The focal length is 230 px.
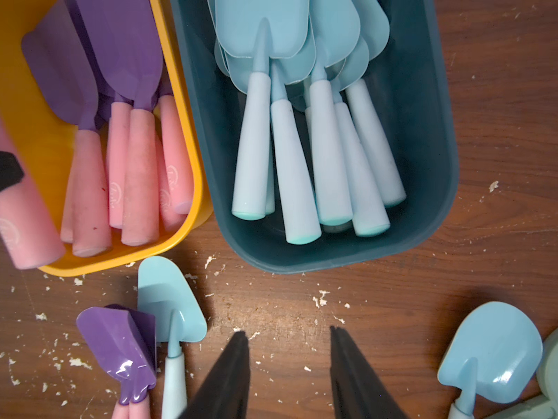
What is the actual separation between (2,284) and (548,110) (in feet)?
1.93

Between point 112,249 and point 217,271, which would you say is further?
point 217,271

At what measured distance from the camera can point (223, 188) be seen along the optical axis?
0.18 meters

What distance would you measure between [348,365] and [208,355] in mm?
222

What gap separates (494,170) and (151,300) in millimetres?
357

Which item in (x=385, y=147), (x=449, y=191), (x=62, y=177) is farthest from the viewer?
(x=62, y=177)

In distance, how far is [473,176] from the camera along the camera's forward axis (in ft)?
0.74

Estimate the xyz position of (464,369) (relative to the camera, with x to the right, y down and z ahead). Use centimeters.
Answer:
(17.2, 13.9, 22.1)

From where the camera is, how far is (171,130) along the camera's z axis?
20.5cm

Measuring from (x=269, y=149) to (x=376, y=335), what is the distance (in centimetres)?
19.4

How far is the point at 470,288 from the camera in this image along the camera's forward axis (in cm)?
22.9

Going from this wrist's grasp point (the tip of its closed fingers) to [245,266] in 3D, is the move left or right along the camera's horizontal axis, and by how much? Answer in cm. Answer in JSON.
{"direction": "left", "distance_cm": 3.3}

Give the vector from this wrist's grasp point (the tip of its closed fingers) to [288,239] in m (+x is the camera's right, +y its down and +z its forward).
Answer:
(0.009, -0.029, 0.085)

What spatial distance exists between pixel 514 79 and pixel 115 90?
1.232 ft

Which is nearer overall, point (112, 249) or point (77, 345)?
point (112, 249)

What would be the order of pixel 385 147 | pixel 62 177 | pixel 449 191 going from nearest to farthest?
pixel 449 191 → pixel 385 147 → pixel 62 177

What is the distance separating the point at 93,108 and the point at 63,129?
0.185 ft

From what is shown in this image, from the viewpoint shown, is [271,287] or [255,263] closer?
[255,263]

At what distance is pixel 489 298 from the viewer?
0.23 m

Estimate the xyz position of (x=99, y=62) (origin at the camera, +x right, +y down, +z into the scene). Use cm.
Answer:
(-17.0, -12.9, 21.8)

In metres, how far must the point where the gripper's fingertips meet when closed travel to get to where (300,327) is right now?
0.15

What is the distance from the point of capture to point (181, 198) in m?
0.20

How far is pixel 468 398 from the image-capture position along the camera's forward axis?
0.21 m

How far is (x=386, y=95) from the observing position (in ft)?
0.72

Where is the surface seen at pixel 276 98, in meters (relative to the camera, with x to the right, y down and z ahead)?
(-0.002, -0.083, 0.190)

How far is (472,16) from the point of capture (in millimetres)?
226

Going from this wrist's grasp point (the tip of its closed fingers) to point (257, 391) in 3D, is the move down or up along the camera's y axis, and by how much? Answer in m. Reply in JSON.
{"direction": "down", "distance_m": 0.120}
